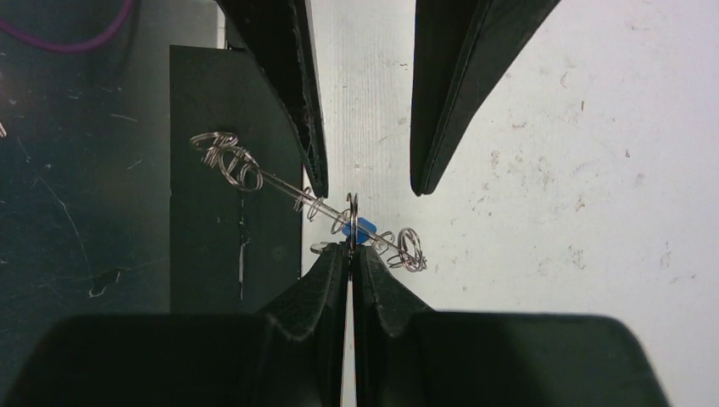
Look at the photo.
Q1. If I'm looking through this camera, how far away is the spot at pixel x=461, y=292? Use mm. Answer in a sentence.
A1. Along the camera's viewing axis, the spot at pixel x=461, y=292 is 440 mm out.

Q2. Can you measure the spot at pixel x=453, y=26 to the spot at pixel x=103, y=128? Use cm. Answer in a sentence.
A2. Measured in 3D, the distance from the spot at pixel x=453, y=26 to the spot at pixel x=103, y=128 is 38.3 cm.

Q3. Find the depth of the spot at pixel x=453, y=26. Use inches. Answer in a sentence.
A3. The range from the camera to the spot at pixel x=453, y=26 is 3.2 in.

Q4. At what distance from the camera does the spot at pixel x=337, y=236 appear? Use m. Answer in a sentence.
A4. In this image, the depth of the spot at pixel x=337, y=236 is roughly 0.407 m.

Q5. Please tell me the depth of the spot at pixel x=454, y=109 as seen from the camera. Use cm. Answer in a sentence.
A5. The depth of the spot at pixel x=454, y=109 is 9.8 cm.

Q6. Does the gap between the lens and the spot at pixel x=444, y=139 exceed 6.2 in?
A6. No.

